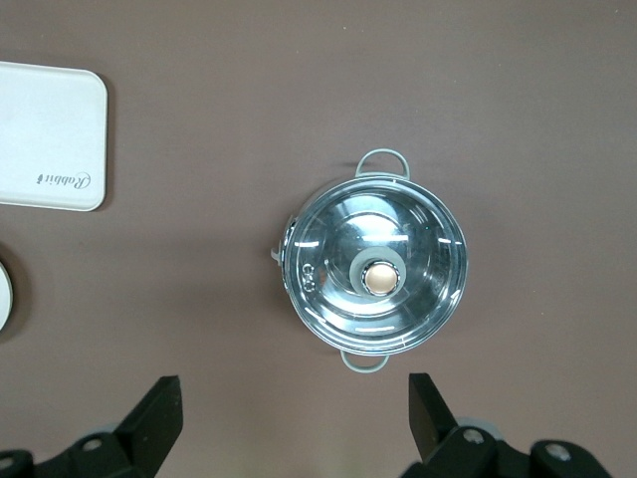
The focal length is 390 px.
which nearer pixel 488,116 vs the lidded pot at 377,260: lidded pot at 377,260
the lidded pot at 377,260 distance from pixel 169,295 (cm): 37.0
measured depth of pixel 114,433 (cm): 11.4
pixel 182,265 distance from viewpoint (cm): 63.3
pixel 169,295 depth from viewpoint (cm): 64.1
